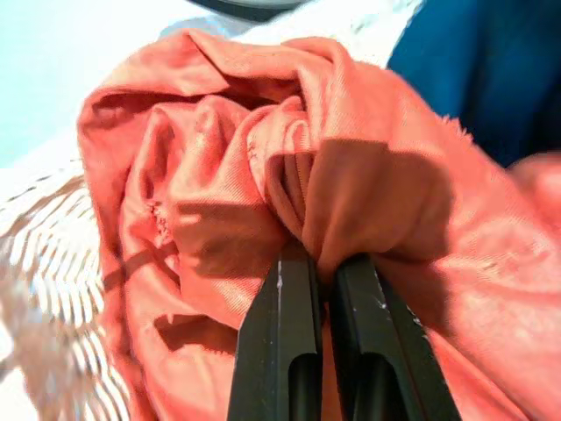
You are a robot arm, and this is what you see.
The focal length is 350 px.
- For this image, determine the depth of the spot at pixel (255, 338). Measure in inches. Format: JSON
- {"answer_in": 2.9}
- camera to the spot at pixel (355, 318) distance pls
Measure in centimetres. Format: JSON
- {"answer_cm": 7.7}
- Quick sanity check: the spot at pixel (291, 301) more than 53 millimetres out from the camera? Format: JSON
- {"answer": true}
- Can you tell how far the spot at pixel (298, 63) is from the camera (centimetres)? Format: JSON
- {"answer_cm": 9.6}
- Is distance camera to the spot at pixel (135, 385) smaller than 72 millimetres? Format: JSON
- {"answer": false}
